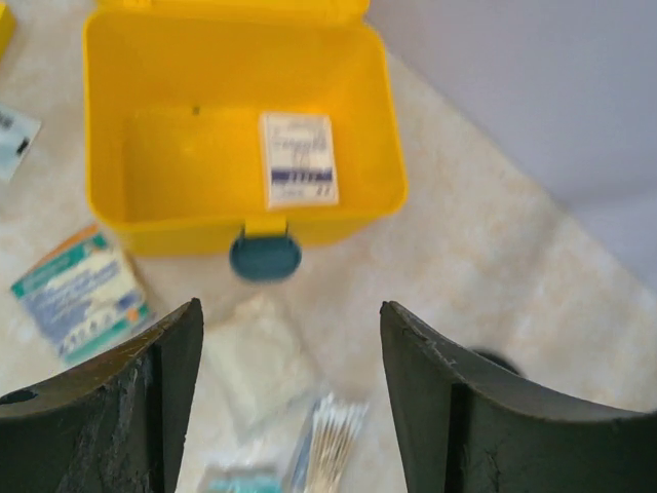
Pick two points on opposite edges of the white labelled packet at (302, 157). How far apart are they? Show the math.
Physical span ≈ 6.7 cm
Edges: (264, 161), (333, 155)
Span in the image = √((333 - 264)² + (161 - 155)²) = 69 px
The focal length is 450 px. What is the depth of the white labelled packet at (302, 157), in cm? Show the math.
Distance = focal length × physical span / span in the image = 450 × 6.7 / 69 = 43.7 cm
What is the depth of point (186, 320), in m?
0.12
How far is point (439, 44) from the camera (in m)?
0.46
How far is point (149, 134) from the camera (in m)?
0.41
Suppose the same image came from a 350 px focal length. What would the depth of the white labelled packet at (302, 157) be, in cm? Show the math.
Distance = focal length × physical span / span in the image = 350 × 6.7 / 69 = 34.0 cm
